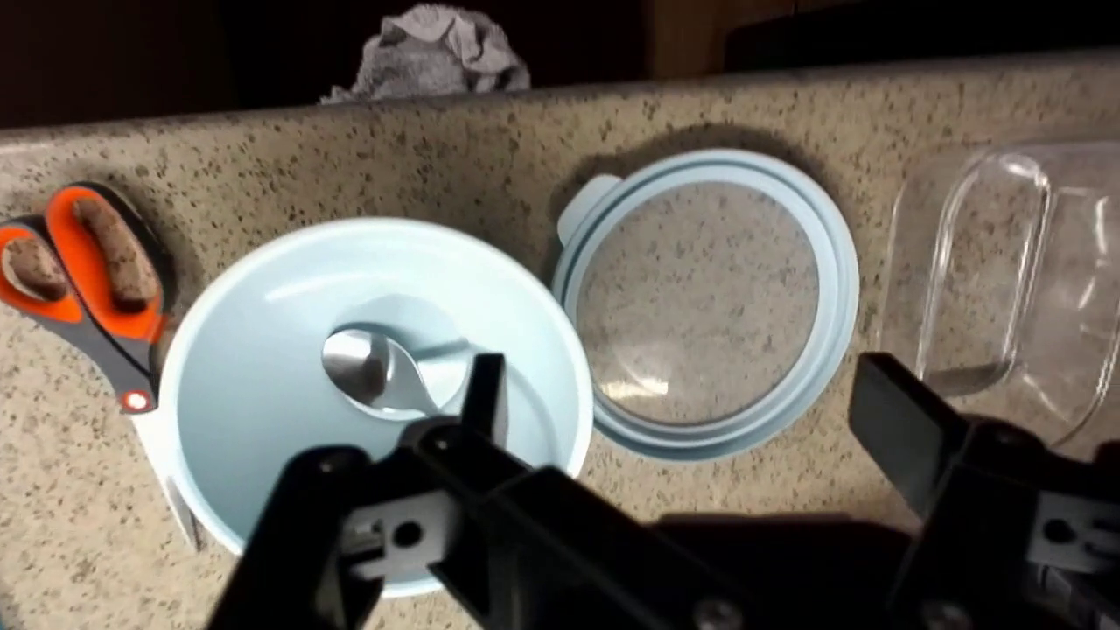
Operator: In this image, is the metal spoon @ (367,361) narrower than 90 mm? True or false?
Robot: True.
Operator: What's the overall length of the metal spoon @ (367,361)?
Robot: 5.9 cm.
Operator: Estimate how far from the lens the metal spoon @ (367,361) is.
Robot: The camera is 33.6 cm from the metal spoon @ (367,361).
